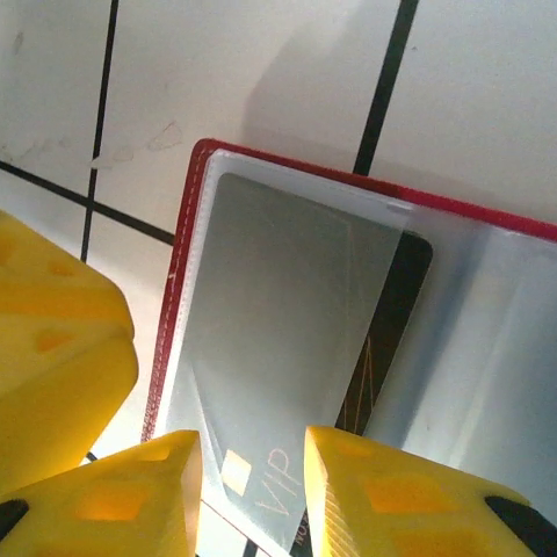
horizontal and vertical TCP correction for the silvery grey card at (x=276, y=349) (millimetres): 7 to the right; 7 up
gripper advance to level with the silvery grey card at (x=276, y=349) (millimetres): 27
